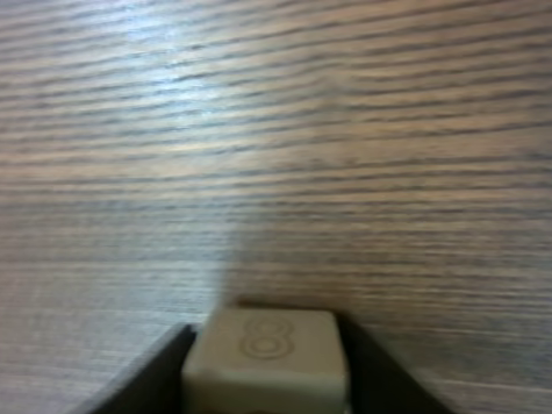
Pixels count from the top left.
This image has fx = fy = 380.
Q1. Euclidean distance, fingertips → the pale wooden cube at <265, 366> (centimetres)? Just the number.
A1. 2.4

